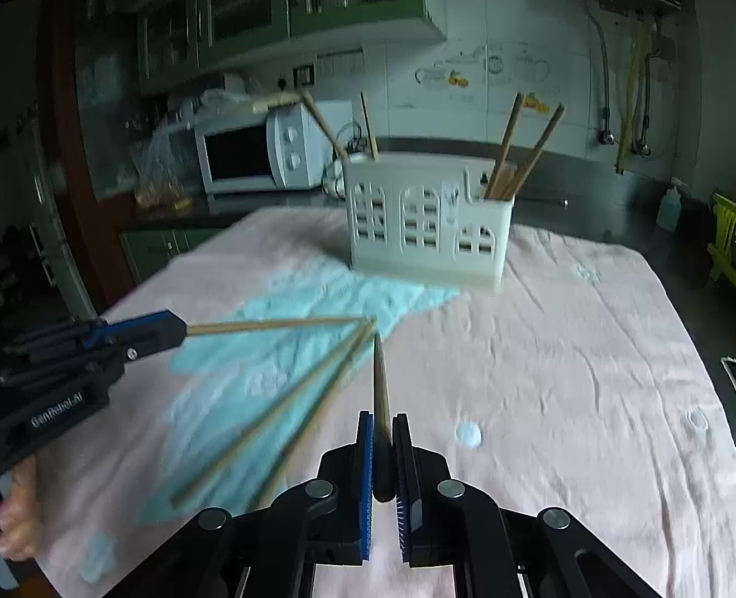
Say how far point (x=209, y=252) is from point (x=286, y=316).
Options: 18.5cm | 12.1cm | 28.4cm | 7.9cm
28.4cm
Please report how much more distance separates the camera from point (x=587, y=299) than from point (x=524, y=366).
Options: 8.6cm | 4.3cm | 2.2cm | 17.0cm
8.6cm
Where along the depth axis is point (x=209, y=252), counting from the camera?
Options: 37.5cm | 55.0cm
55.0cm
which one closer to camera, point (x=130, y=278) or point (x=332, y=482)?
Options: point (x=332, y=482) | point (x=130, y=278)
point (x=332, y=482)
